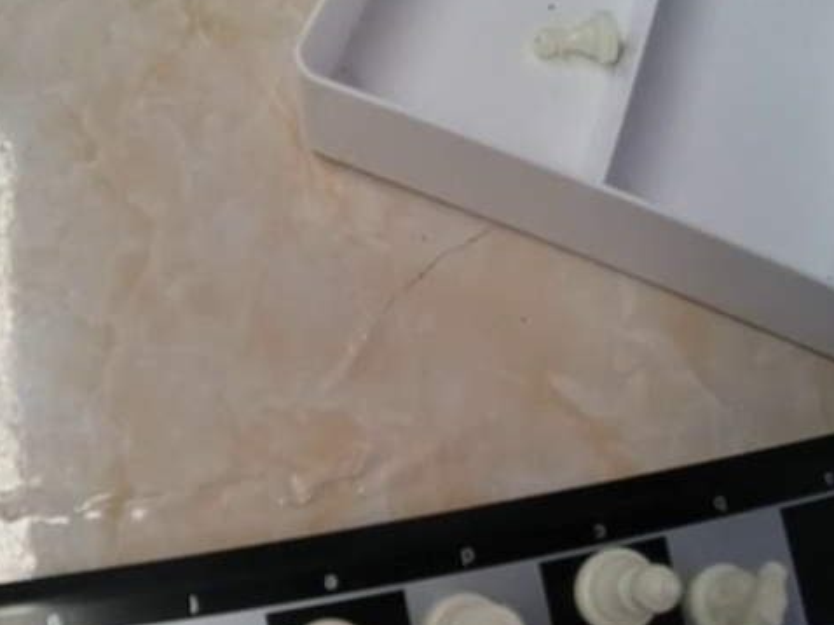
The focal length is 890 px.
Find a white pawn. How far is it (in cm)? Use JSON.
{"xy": [622, 590], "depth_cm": 18.9}
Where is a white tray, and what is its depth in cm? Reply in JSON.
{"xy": [751, 163], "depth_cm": 25.0}
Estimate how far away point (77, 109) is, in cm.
24.6
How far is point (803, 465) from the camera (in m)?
0.209
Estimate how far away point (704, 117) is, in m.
0.254
